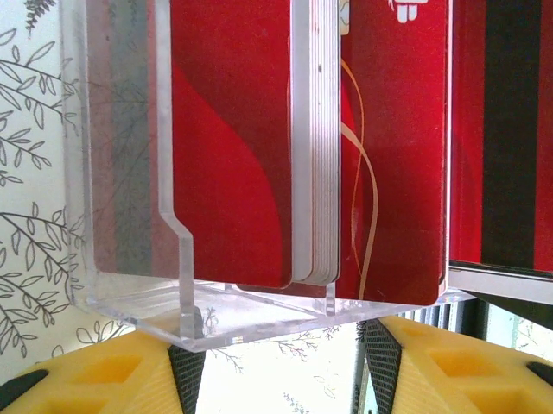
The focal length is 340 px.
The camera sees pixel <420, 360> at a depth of 6.4 cm.
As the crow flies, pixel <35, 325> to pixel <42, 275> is 1.4 cm.
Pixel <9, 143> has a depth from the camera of 8.6 cm.
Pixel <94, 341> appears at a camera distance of 9.8 cm.
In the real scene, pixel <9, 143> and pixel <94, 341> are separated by 5.9 cm, point to point.
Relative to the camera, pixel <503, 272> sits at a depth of 8.5 cm.
